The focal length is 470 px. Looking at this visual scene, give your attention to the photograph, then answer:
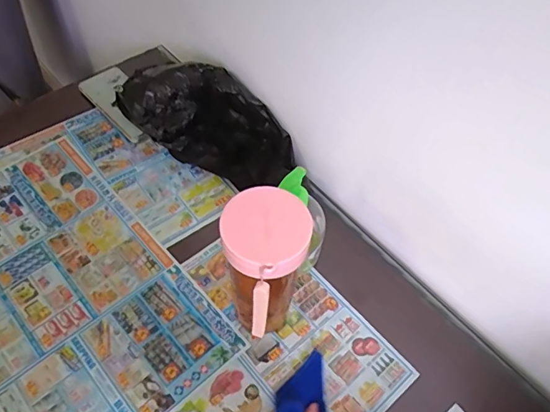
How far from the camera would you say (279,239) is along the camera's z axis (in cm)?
40.9

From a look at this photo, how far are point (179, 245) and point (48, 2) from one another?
1147mm

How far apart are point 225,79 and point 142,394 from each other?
0.442m

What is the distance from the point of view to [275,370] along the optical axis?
0.543 m

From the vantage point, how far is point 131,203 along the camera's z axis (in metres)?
0.672

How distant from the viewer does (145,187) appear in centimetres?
69.3

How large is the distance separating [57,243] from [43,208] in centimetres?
6.9

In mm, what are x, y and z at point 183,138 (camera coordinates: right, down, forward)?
(-140, -104, 719)

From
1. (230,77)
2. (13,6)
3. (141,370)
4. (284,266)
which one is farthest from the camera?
(13,6)

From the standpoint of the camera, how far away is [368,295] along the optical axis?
1.997ft

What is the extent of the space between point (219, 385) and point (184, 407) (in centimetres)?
4.3

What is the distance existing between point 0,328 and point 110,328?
0.131 m

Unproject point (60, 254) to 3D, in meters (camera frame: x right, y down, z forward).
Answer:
(-0.284, 0.064, 0.620)

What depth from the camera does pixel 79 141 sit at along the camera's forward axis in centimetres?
74.5

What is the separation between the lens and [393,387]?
538mm

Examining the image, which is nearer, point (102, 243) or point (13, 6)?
point (102, 243)

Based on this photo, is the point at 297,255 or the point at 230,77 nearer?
the point at 297,255

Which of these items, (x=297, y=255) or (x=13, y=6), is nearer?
(x=297, y=255)

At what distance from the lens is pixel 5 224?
2.132 ft

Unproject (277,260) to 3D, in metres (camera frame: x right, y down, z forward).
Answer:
(0.002, 0.046, 0.399)

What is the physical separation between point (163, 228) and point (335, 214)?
0.248 metres

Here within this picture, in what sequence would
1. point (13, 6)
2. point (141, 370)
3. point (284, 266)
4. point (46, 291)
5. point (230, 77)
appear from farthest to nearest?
point (13, 6), point (230, 77), point (46, 291), point (141, 370), point (284, 266)

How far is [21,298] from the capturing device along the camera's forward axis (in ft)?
1.916
